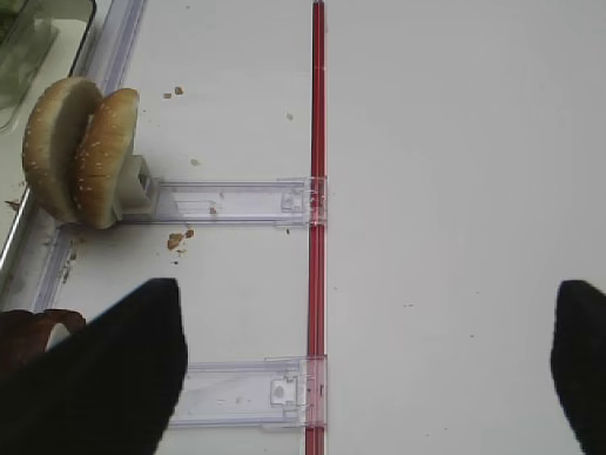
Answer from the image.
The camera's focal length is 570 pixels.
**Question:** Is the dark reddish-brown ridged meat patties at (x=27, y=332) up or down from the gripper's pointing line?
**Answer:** down

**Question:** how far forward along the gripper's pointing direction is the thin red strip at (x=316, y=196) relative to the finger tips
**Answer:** 27.9 centimetres

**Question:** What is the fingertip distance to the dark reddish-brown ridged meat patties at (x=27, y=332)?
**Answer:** 23.7 centimetres

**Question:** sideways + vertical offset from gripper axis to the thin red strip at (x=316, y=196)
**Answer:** 3.7 centimetres to the left and 10.0 centimetres down

